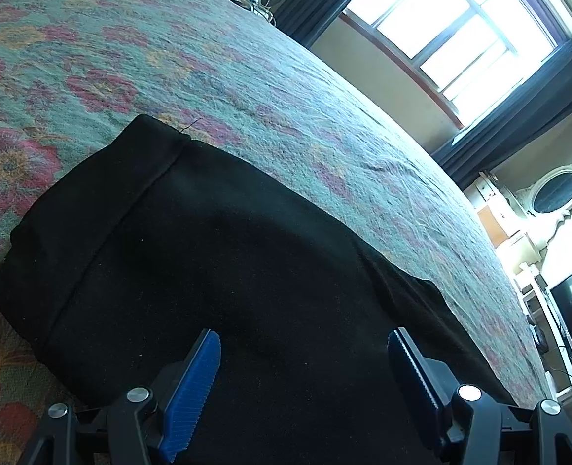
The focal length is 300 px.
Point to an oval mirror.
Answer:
(553, 191)

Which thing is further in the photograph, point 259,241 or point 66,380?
point 259,241

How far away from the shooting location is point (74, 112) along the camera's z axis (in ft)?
0.601

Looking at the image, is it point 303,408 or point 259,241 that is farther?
point 259,241

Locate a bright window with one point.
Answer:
(449, 14)

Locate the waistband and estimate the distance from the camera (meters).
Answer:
(69, 221), 0.120 meters

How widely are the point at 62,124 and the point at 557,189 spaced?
367.0 cm

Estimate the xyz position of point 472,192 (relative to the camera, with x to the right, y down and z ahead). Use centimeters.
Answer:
(205.8, -48.8, 287.6)

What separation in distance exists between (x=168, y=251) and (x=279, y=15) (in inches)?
123.59

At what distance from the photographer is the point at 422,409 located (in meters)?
0.070

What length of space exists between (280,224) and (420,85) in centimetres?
334.8

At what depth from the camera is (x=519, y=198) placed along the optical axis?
2.594 m

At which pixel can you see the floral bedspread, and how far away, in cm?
(153, 48), 33.6 cm

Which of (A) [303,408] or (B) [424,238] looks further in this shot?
(B) [424,238]

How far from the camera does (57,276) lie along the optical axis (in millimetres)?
100

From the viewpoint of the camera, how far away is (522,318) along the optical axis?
810 millimetres

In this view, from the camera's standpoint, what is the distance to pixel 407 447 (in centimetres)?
14.8

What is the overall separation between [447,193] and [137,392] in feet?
4.145

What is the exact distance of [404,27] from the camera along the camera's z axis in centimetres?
254.0

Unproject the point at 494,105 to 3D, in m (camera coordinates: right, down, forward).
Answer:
(2.246, -1.458, 2.514)

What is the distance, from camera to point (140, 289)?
12.7 cm
